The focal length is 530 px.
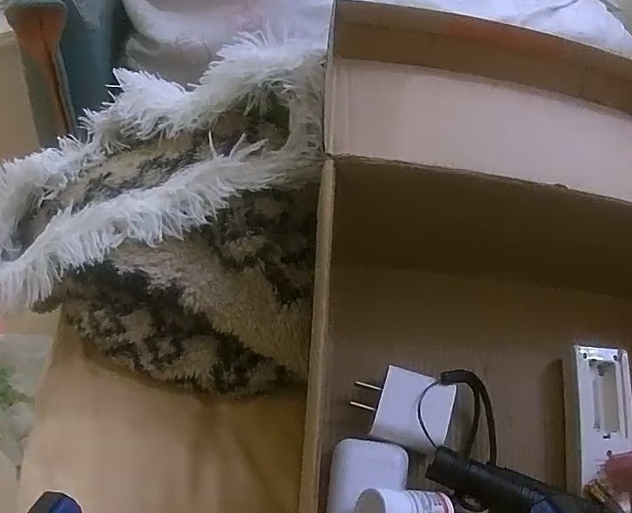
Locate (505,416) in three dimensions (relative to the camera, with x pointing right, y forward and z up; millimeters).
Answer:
(118, 300, -95)

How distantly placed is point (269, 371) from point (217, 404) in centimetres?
4.0

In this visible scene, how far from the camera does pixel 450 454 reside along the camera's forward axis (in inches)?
10.17

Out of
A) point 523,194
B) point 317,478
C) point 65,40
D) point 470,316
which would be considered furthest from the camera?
point 65,40

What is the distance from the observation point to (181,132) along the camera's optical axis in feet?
1.157

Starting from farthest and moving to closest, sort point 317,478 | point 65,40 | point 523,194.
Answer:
point 65,40, point 523,194, point 317,478

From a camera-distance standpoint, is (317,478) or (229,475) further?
(229,475)

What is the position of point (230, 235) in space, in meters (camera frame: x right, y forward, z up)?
(-0.050, 0.309, 0.013)

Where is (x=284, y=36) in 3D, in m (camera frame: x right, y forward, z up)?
(-0.030, 0.496, 0.220)

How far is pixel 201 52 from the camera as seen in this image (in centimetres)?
50.1

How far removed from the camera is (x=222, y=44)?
0.498 metres

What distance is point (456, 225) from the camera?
0.299 m

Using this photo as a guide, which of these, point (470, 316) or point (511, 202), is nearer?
point (511, 202)

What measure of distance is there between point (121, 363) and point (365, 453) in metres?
0.174

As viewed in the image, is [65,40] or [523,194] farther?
[65,40]

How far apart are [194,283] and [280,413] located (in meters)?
0.095

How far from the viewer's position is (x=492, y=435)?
0.940ft

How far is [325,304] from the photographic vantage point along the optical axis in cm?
22.2

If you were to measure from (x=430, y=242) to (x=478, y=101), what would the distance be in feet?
0.360

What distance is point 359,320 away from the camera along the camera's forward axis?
1.076 feet

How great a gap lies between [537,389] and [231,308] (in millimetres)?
198

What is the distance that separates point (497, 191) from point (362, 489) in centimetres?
17.3

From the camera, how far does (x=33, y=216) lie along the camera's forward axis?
0.362m
